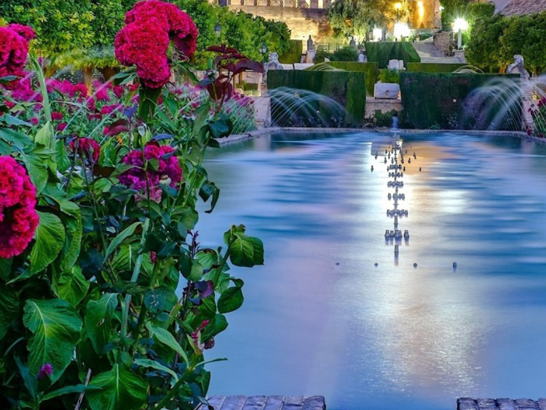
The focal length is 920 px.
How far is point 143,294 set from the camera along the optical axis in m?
2.47

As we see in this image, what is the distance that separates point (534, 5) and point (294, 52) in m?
17.5

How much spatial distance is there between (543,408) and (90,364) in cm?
240

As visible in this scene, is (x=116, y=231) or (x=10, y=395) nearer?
(x=10, y=395)

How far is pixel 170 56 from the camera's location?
2958 millimetres

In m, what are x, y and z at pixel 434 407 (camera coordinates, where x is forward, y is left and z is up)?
(4.39, -0.78, -0.98)

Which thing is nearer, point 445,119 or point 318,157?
point 318,157

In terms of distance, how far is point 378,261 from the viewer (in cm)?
793

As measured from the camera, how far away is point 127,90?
3.32 metres

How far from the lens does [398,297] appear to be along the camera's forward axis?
661 centimetres

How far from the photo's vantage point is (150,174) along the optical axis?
8.99ft

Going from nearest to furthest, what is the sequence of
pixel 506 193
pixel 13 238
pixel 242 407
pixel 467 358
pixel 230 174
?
pixel 13 238
pixel 242 407
pixel 467 358
pixel 506 193
pixel 230 174

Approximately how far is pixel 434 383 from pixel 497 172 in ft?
38.4

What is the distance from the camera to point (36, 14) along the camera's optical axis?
58.1 ft

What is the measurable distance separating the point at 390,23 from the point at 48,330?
7283cm

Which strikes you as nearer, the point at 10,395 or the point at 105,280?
the point at 10,395

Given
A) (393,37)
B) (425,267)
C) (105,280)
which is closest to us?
(105,280)

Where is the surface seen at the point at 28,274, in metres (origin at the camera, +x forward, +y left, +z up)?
(1.76, 0.44, -0.13)

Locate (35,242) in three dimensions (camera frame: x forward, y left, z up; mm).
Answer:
(1659, 402, -64)

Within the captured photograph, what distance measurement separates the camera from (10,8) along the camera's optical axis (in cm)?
1756

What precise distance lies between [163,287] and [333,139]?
78.8 ft

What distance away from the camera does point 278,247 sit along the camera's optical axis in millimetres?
8744

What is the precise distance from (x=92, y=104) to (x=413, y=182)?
8702mm
